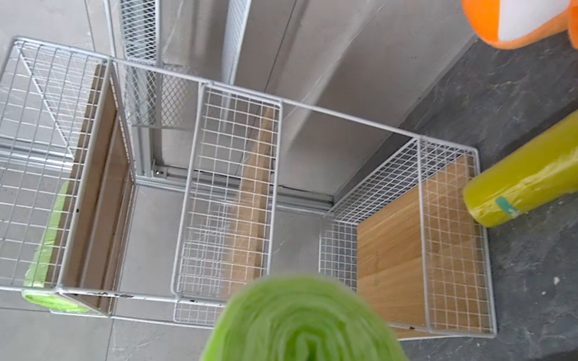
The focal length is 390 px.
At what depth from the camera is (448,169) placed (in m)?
0.48

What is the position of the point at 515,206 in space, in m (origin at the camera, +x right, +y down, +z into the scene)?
(0.207, 0.023, 0.349)

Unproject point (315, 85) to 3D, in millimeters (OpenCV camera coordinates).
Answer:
(41, -134, 613)

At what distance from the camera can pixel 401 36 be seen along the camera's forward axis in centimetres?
52.9

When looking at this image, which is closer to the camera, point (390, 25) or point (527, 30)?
point (527, 30)

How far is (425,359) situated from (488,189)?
233 millimetres

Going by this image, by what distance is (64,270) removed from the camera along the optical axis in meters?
0.29

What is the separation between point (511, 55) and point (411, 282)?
11.06 inches

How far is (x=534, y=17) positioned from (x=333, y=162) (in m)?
0.48

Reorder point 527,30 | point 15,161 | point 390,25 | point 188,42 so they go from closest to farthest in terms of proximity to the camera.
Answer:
point 527,30
point 390,25
point 188,42
point 15,161

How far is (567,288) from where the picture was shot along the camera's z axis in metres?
0.32

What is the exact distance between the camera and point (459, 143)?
488 mm

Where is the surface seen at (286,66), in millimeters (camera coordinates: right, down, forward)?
(-3, -154, 588)

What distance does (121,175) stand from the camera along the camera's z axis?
1.585 ft

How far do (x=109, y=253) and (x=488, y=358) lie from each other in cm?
43.9

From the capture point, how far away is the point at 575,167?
295 mm

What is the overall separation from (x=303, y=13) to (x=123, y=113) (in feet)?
0.82

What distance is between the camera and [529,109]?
394 millimetres

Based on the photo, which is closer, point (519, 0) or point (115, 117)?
point (519, 0)

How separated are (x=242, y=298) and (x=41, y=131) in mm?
813

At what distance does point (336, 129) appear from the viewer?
700mm

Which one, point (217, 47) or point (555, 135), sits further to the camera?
point (217, 47)

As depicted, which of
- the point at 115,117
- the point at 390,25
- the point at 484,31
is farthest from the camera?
the point at 390,25
